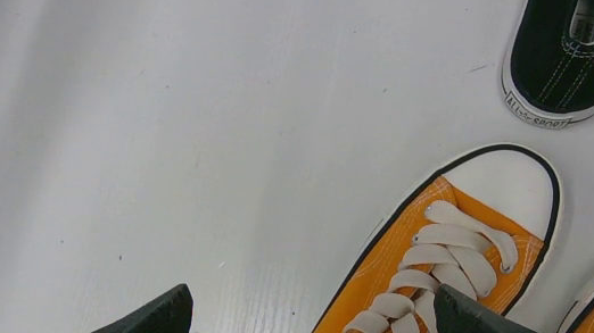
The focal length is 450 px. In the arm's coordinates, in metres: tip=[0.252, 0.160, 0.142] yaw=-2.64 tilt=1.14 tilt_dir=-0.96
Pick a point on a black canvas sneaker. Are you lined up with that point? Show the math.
Black canvas sneaker: pixel (564, 61)
Going straight down, the gripper lands at: (350, 316)
Gap right in the picture ≈ 0.113 m
Gap up in the picture ≈ 0.118 m
Picture right, in the arm's axes = (cos(yaw), sin(yaw)) = (cos(-2.64), sin(-2.64)) = (-0.877, -0.481)
Picture up, in the arm's axes = (-sin(yaw), cos(yaw)) = (0.481, -0.877)
Move = gap right × picture right + gap up × picture up = 0.113 × (-0.877, -0.481) + 0.118 × (0.481, -0.877) = (-0.042, -0.158) m
Target = tip + move = (0.252, 0.160) + (-0.042, -0.158) = (0.210, 0.002) m
Distance to move = √((-0.042)² + (-0.158)²) = 0.163 m
Lined up (within 0.02 m)? 0.163 ≥ 0.02, so no
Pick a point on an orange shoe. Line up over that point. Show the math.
Orange shoe: pixel (473, 230)
Going straight down, the gripper lands at: (350, 316)
Gap right in the picture ≈ 0.065 m
Gap up in the picture ≈ 0.041 m
Picture right, in the arm's axes = (cos(yaw), sin(yaw)) = (cos(-2.64), sin(-2.64)) = (-0.877, -0.481)
Picture up, in the arm's axes = (-sin(yaw), cos(yaw)) = (0.481, -0.877)
Move = gap right × picture right + gap up × picture up = 0.065 × (-0.877, -0.481) + 0.041 × (0.481, -0.877) = (-0.037, -0.067) m
Target = tip + move = (0.252, 0.160) + (-0.037, -0.067) = (0.215, 0.093) m
Distance to move = √((-0.037)² + (-0.067)²) = 0.077 m
Already lined up (within 0.02 m)? 0.077 ≥ 0.02, so no
